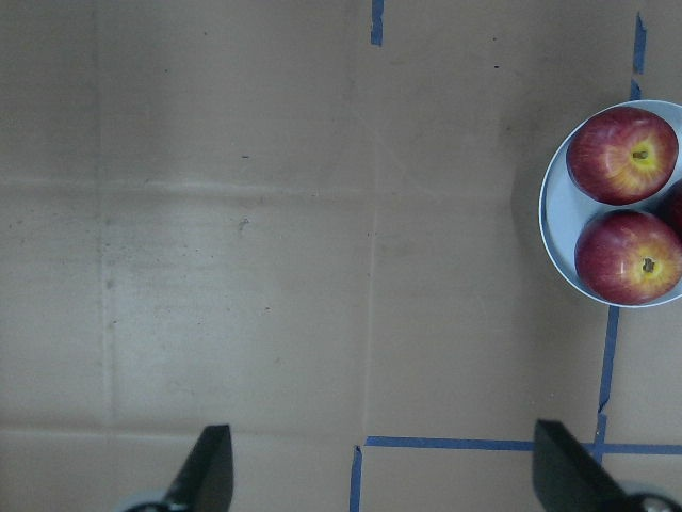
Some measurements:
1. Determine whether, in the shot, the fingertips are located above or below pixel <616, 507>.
Above
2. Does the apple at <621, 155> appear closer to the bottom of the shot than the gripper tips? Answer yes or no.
No
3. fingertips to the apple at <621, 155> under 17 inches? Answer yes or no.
Yes
